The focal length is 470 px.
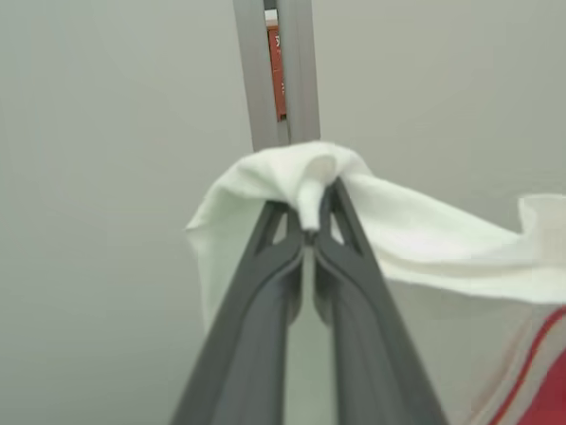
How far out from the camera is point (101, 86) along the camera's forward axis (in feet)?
1.436

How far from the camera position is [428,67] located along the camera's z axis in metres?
0.519

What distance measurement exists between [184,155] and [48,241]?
165mm

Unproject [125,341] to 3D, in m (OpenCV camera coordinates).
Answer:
(-0.182, 0.149, 0.553)

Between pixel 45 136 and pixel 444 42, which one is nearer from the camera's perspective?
pixel 45 136

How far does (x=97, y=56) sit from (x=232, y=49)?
0.131 meters

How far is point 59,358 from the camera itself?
1.766 ft

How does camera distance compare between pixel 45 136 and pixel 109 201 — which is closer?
pixel 45 136

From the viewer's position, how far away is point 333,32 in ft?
1.565

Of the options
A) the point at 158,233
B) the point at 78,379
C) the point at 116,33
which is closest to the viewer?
the point at 116,33

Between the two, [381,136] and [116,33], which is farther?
[381,136]

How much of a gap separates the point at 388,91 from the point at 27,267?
43.6cm

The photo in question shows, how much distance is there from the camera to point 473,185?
600 mm

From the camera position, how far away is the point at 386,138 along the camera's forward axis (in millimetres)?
540

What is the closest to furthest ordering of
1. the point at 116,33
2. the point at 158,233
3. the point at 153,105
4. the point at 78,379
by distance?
the point at 116,33 < the point at 153,105 < the point at 158,233 < the point at 78,379

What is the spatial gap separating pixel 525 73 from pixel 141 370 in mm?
596

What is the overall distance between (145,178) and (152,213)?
0.133 feet

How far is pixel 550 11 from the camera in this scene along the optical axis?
1.750ft

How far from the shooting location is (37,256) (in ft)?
1.594

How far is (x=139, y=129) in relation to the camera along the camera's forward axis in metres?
0.463

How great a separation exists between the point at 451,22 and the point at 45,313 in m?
0.557

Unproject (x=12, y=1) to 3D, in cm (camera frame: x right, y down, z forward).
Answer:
(-24.2, -18.8, 39.1)

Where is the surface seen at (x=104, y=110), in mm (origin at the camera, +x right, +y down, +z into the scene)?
(-176, -101, 447)
